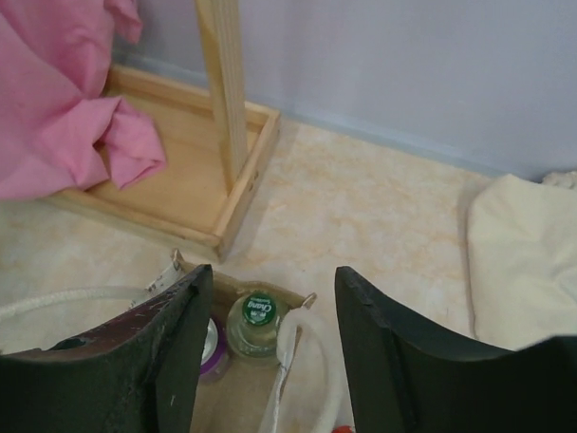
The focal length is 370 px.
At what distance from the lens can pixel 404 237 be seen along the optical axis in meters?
0.527

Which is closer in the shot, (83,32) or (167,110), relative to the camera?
(83,32)

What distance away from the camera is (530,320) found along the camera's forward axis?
1.432 feet

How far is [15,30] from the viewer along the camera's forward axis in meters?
0.422

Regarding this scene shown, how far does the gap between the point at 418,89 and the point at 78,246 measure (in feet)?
1.715

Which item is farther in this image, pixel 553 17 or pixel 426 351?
pixel 553 17

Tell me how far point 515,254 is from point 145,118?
551 mm

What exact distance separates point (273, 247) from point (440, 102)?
32.4 cm

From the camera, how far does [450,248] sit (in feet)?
1.719

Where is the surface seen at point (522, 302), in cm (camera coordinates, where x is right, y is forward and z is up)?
(28.2, 44.6, -10.3)

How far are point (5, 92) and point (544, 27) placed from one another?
631 millimetres

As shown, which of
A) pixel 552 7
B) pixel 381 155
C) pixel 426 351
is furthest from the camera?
pixel 381 155

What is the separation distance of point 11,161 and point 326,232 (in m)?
0.401

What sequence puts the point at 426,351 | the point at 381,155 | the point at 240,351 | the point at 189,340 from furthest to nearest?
the point at 381,155 → the point at 240,351 → the point at 189,340 → the point at 426,351

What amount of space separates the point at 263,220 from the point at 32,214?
32.0 centimetres

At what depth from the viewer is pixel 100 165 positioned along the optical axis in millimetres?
504

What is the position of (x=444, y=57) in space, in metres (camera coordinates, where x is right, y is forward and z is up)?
(0.206, 0.490, 0.209)

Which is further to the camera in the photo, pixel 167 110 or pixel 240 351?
pixel 167 110

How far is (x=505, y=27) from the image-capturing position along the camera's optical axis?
1.442 feet

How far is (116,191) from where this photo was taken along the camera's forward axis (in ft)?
1.717

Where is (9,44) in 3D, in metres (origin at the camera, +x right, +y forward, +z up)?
(-0.316, 0.414, 0.195)

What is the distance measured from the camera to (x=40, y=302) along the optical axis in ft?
0.805

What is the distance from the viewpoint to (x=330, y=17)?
493 mm
